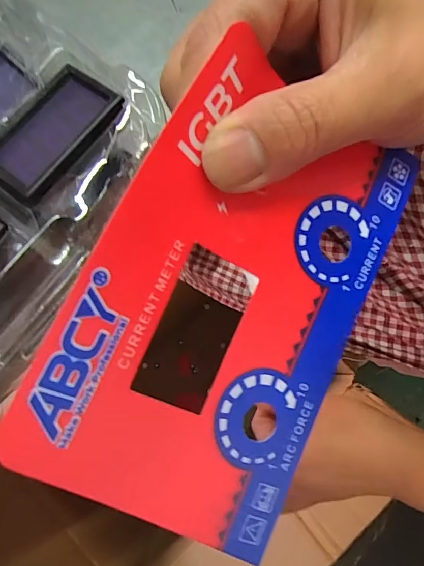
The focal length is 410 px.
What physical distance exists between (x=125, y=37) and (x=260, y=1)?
14.0 centimetres

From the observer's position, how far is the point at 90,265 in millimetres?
98

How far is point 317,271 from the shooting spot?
13.0 centimetres

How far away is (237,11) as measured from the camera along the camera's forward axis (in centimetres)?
10.7

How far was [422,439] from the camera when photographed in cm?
26.9

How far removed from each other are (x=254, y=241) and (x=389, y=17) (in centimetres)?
7.2

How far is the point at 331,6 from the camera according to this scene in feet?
0.381

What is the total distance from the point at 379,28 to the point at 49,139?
104 millimetres

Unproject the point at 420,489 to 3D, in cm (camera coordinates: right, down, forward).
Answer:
(13.6, 13.4, 26.1)

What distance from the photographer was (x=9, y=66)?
15.3cm

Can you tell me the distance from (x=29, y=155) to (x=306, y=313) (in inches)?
3.96

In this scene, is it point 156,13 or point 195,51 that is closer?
point 195,51

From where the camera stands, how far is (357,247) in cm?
13.6

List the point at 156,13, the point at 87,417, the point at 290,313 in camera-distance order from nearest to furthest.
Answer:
the point at 87,417
the point at 290,313
the point at 156,13

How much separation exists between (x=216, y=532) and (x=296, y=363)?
54 mm

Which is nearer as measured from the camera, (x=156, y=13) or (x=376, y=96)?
(x=376, y=96)

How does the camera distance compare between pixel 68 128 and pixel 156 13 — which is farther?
pixel 156 13

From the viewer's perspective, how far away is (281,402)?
12.6 centimetres

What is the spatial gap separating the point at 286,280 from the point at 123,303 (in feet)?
0.170

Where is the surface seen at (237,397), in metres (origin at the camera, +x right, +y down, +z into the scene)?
(0.008, 0.034, 0.121)

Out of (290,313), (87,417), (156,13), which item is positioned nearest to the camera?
(87,417)

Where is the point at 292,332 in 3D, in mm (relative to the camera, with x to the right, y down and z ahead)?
(25, 16, 128)

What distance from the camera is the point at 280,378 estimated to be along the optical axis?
0.415 feet
